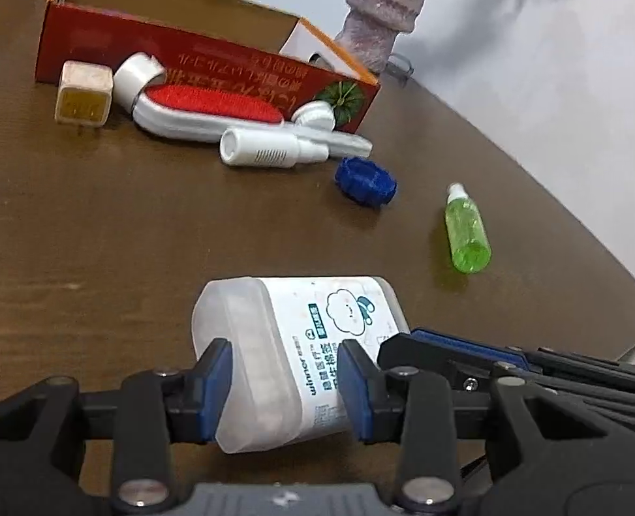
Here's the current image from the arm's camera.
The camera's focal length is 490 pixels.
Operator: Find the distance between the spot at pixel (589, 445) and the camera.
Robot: Looks like 6.5 centimeters.
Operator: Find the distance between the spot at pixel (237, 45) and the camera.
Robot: Looks like 38.1 centimeters.
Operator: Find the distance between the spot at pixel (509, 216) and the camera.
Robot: Looks like 56.5 centimeters.
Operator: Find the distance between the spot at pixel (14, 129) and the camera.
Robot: Looks like 27.5 centimeters.
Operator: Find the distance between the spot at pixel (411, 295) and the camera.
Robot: Looks like 33.6 centimeters.
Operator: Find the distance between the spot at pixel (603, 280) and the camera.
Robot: Looks like 56.1 centimeters.
